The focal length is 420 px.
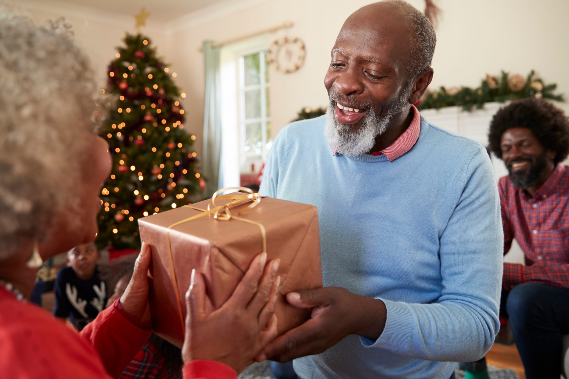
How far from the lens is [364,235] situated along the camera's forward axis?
39.2 inches

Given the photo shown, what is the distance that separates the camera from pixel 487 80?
129 inches

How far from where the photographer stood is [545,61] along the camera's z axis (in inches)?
126

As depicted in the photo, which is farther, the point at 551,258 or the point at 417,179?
the point at 551,258

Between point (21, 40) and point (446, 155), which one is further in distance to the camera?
point (446, 155)

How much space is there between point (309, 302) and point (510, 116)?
92.6 inches

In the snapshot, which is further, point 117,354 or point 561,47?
point 561,47

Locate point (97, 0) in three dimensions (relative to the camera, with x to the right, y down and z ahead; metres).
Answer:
(-2.21, -2.23, 4.88)

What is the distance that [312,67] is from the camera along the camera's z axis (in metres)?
4.48

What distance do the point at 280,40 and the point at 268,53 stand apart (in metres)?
0.34

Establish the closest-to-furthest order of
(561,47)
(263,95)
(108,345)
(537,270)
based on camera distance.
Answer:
(108,345)
(537,270)
(561,47)
(263,95)

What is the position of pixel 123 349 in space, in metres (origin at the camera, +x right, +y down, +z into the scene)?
(-0.34, 0.34, 0.89)

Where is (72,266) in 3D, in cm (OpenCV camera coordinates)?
(-137, 50, 272)

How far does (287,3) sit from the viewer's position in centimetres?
466

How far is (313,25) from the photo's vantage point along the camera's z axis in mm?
4434

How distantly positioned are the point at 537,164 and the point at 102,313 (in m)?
2.41

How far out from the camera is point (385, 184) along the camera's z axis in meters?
1.01

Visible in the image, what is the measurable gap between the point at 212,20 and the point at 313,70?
1.85 metres

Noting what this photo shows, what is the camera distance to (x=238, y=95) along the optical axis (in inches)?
214

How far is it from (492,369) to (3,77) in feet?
9.37

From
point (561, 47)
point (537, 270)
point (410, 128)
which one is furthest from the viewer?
point (561, 47)

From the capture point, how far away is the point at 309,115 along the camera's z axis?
387 cm

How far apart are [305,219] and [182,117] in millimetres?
4124
